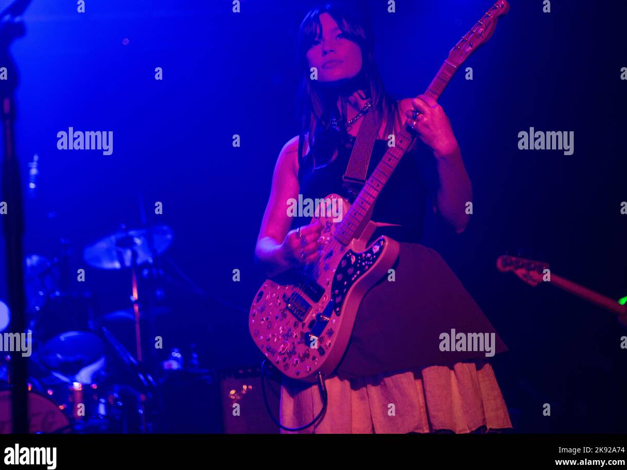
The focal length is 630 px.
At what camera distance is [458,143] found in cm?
285

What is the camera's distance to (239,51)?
3072 millimetres

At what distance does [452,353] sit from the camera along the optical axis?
2688 millimetres

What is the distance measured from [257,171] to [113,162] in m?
0.70

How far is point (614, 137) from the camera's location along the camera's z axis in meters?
2.90

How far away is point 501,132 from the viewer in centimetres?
294

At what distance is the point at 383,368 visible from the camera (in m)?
2.68

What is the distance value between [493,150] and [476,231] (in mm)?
388

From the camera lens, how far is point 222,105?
3.07m

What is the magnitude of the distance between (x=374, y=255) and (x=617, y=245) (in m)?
1.19

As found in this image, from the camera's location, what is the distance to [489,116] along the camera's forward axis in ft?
9.66

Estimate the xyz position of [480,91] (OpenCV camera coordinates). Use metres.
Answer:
(0.78, -0.67, 2.96)

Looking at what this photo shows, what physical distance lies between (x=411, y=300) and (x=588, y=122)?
3.88 ft

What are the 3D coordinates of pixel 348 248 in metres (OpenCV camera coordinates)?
(0.15, 0.06, 2.66)

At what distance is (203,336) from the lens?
9.88 ft

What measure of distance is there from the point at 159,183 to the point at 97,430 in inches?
47.1

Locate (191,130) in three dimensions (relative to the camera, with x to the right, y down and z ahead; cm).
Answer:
(-60, -51, 308)
